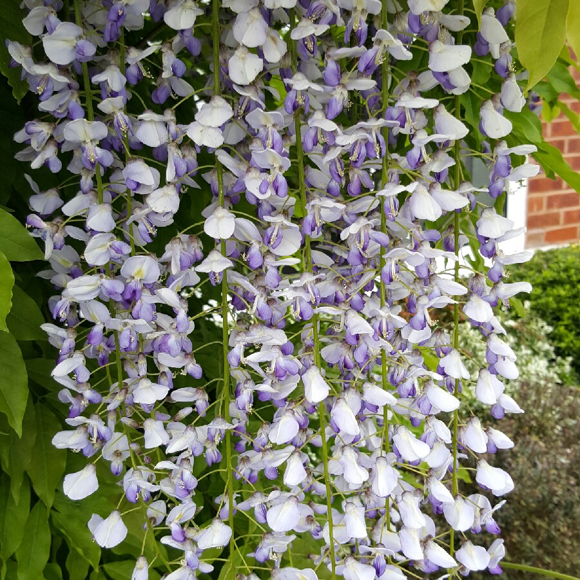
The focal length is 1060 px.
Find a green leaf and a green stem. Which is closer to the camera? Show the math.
Green leaf: at (46, 456), depth ≈ 65.3 cm
Green stem: at (313, 318), depth ≈ 57.2 cm
Depths: 57.2 < 65.3
Answer: green stem
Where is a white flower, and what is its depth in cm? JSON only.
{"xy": [448, 56], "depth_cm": 54.0}
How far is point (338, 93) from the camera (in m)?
0.55
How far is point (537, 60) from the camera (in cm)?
51.1
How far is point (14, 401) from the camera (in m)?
0.58
